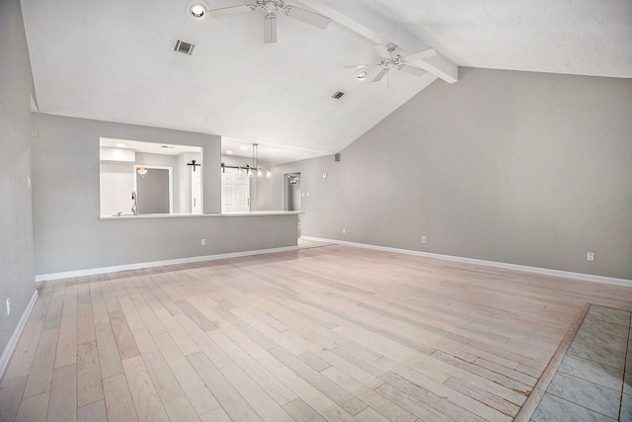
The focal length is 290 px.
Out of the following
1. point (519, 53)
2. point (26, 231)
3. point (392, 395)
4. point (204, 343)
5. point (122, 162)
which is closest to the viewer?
point (392, 395)

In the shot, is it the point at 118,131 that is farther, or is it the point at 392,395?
the point at 118,131

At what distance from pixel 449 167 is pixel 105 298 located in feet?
18.9

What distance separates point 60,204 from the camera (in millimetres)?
4332

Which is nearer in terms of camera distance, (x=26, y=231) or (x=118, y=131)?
(x=26, y=231)

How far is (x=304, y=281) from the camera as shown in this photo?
13.4ft

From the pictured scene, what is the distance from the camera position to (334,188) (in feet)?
26.5

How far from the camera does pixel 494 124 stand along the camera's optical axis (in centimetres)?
500

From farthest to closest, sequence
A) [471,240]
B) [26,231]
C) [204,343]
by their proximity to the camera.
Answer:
[471,240], [26,231], [204,343]

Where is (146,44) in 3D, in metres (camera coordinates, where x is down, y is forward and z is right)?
(-2.04, 3.61, -2.09)

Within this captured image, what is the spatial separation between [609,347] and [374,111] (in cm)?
531

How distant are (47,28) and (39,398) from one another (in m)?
3.61

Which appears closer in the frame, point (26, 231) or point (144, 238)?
point (26, 231)

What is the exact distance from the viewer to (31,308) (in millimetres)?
3021

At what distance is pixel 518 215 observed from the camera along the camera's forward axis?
478cm

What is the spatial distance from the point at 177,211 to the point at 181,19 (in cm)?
629

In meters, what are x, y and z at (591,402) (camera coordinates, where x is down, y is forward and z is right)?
(1.07, 1.63, 1.53)

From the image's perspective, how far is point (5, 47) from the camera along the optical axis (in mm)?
2180

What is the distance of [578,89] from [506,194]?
5.63ft

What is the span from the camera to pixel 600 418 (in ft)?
4.95

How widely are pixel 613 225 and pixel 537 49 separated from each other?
259 cm

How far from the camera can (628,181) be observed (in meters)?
3.87

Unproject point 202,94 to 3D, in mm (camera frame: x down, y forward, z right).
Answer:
(-1845, 4637, -1790)
